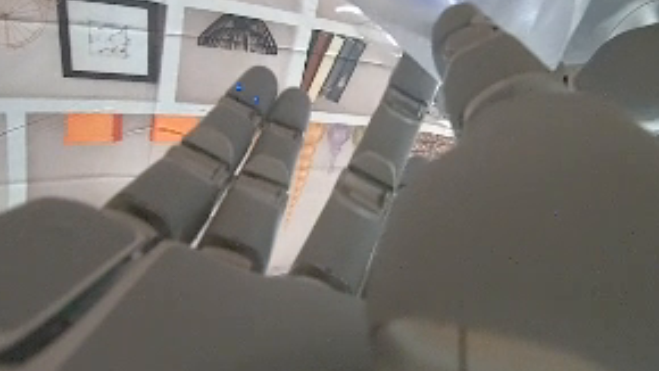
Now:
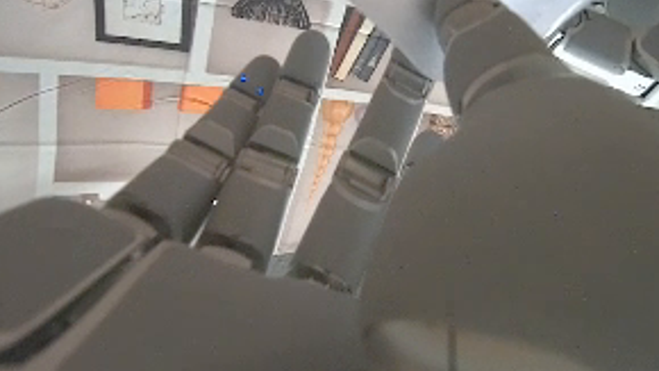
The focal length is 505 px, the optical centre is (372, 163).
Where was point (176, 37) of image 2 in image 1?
[143, 69]
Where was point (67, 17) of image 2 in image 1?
[32, 55]
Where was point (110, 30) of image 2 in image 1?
[76, 66]
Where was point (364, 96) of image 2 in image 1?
[334, 117]
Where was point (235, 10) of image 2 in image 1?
[201, 39]
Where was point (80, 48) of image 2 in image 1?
[47, 85]
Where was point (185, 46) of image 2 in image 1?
[153, 77]
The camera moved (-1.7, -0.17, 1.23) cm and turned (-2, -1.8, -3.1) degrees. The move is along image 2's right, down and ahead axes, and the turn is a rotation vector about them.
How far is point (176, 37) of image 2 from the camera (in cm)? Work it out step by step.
Same point in image 1: (143, 69)
Lens distortion: small, but non-square pixels can throw off triangulation
Depth ~ 63.4 cm
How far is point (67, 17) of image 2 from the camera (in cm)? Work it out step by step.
Same point in image 1: (32, 55)
Lens distortion: small, but non-square pixels can throw off triangulation
Depth ~ 56.8 cm
